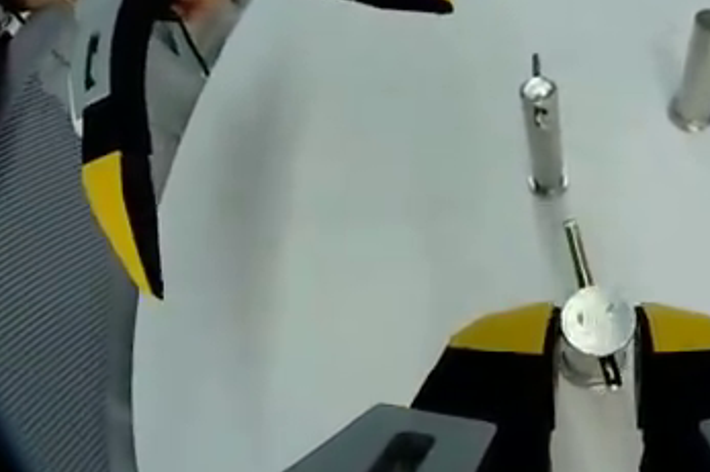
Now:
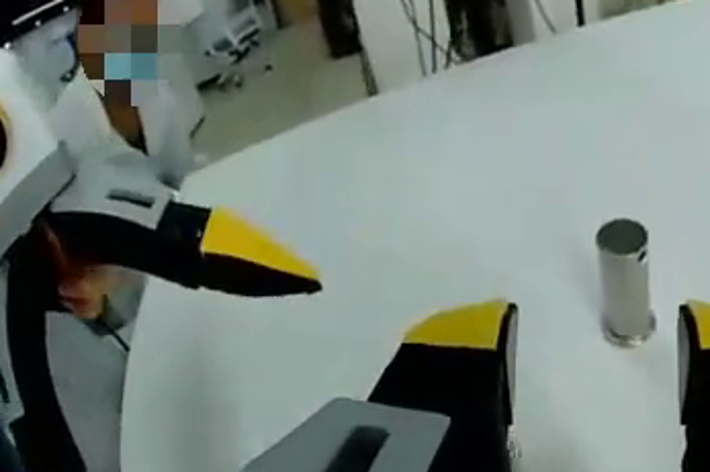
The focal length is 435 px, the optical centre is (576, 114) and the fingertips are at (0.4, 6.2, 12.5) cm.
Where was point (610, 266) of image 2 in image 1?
[697, 44]
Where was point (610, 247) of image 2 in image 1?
[704, 25]
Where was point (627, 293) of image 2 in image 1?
[701, 76]
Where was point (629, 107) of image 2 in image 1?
out of view
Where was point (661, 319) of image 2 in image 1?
out of view
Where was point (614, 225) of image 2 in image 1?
out of view
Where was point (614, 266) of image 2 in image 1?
[701, 45]
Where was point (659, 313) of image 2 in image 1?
out of view
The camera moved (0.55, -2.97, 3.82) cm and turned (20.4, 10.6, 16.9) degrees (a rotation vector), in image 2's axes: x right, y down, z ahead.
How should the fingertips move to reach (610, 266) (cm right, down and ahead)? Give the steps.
In image 1: (697, 44)
Lens distortion: too large to triangulate
Estimated depth: about 15.1 cm
Right of the camera: about 1.3 cm
Down from the camera: about 5.5 cm
Offset = (right, down, depth) - fingertips = (1.3, 5.5, 15.1) - (0.4, 6.2, 12.5) = (0.9, -0.7, 2.6) cm
Between the fingers? no
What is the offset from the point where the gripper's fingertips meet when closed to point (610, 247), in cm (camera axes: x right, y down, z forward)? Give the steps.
In image 1: (704, 25)
Lens distortion: too large to triangulate
Estimated depth: about 15.0 cm
Right of the camera: about 1.2 cm
Down from the camera: about 4.8 cm
Offset = (right, down, depth) - fingertips = (1.2, 4.8, 15.0) - (0.4, 6.2, 12.5) = (0.8, -1.4, 2.5) cm
Between the fingers? no
